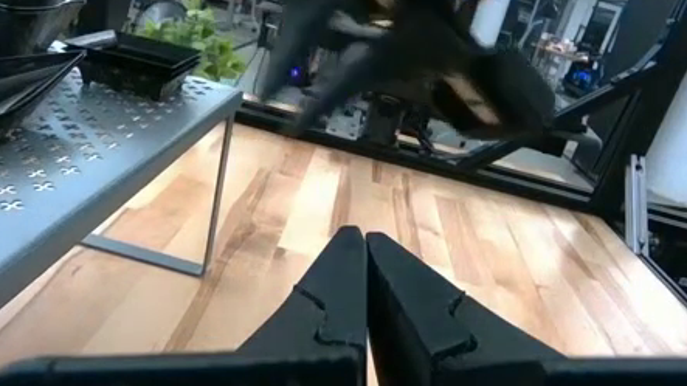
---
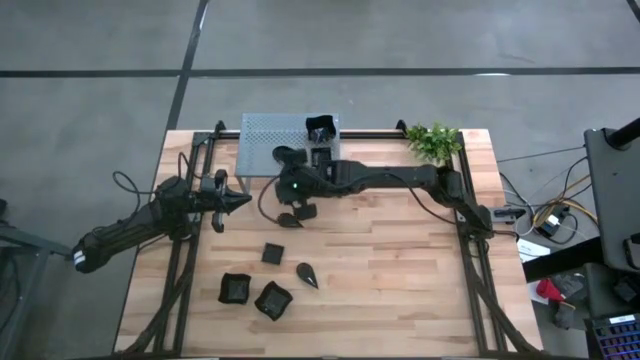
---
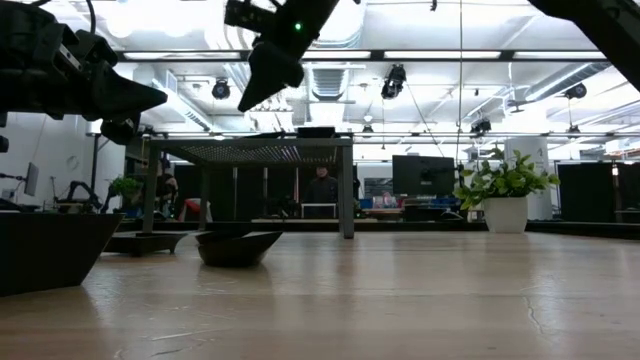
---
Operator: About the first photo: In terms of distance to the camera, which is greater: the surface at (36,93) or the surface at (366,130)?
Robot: the surface at (366,130)
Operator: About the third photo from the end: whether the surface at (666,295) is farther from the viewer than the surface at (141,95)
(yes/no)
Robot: yes
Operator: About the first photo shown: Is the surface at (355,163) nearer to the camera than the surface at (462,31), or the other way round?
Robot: the surface at (462,31)
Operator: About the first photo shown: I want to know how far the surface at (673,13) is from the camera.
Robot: ~69.3 cm
